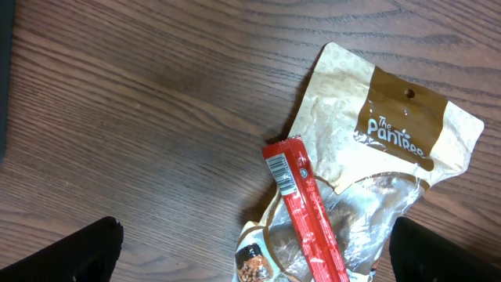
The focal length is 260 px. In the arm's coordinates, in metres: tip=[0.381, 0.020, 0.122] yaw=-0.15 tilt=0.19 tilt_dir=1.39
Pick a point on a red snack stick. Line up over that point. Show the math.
Red snack stick: pixel (286, 155)
Spot straight below the gripper: (249, 141)
Error right in the image ≈ 0.029 m
Error up in the image ≈ -0.005 m
Image right, in the arm's axes = (cos(yaw), sin(yaw)) = (cos(-0.15), sin(-0.15)) = (0.989, -0.149)
Image up, in the arm's axes = (-sin(yaw), cos(yaw)) = (0.149, 0.989)
Move = error right * image right + error up * image up = 0.029 * (0.989, -0.149) + (-0.005) * (0.149, 0.989) = (0.028, -0.009) m
Target = tip + move = (0.381, 0.020) + (0.028, -0.009) = (0.409, 0.011) m
Distance to move = sqrt(0.028^2 + (-0.009)^2) = 0.029 m
Lined up already (within 0.02 m)? 0.029 >= 0.02, so no
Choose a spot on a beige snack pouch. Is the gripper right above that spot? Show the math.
Beige snack pouch: pixel (390, 137)
Spot straight below the gripper: (249, 141)
Error right in the image ≈ 0.108 m
Error up in the image ≈ 0.011 m
Image right, in the arm's axes = (cos(yaw), sin(yaw)) = (cos(-0.15), sin(-0.15)) = (0.989, -0.149)
Image up, in the arm's axes = (-sin(yaw), cos(yaw)) = (0.149, 0.989)
Move = error right * image right + error up * image up = 0.108 * (0.989, -0.149) + 0.011 * (0.149, 0.989) = (0.108, -0.005) m
Target = tip + move = (0.381, 0.020) + (0.108, -0.005) = (0.489, 0.015) m
Distance to move = sqrt(0.108^2 + (-0.005)^2) = 0.108 m
Lined up (within 0.02 m)? 0.108 >= 0.02, so no
